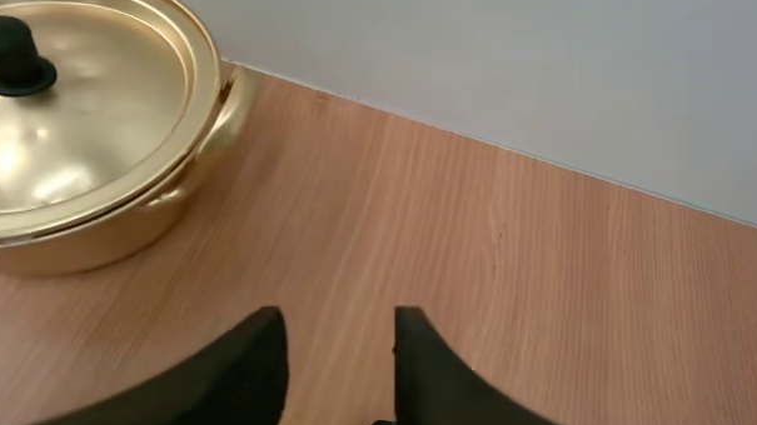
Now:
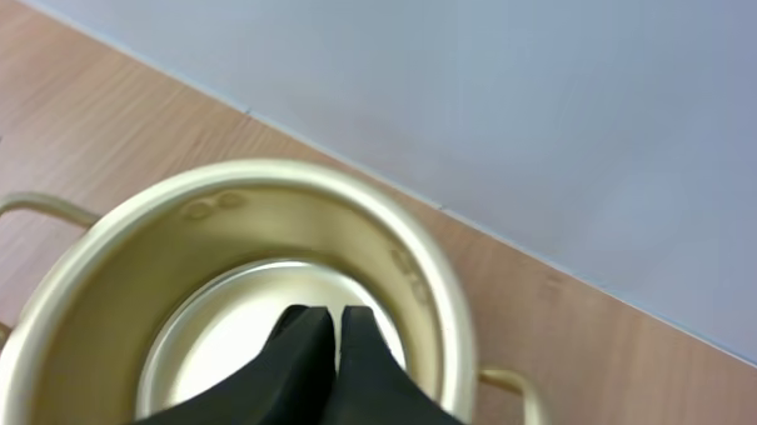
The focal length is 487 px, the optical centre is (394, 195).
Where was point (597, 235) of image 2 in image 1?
[336, 45]
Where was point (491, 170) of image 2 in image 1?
[253, 5]
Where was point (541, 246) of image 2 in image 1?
[308, 75]
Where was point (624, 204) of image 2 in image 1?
[339, 5]
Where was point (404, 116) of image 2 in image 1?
out of view
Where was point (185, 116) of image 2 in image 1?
out of view
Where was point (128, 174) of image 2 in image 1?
out of view
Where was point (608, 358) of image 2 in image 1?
[362, 139]
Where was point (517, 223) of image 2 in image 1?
[286, 55]
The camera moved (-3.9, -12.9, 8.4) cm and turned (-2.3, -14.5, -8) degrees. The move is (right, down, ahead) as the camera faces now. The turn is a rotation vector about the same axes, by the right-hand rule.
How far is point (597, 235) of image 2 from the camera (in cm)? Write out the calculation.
Same point in image 1: (336, 45)
Lens distortion: small
Without the rotation = (336, 45) rotated by (2.3, 14.5, 8) degrees = (483, 24)
Parallax in y = 24 − 235 = -211 px
Pixels from centre = 24 − 195 = -171 px
Depth = (focal length × move down − pixels from centre × move ahead) / parallax = (487 × (-12.9) − (-171) × 8.4) / (-211) = (-6282.3 − (-1436.4)) / (-211) = -4845.9 / (-211) = 23.0 cm
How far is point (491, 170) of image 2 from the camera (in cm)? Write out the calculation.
Same point in image 1: (253, 5)
Lens distortion: small
Without the rotation = (253, 5) rotated by (2.3, 14.5, 8) degrees = (407, -20)
Parallax in y = -20 − 170 = -190 px
Pixels from centre = -20 − 195 = -215 px
Depth = (focal length × move down − pixels from centre × move ahead) / parallax = (487 × (-12.9) − (-215) × 8.4) / (-190) = (-6282.3 − (-1806)) / (-190) = -4476.3 / (-190) = 23.6 cm
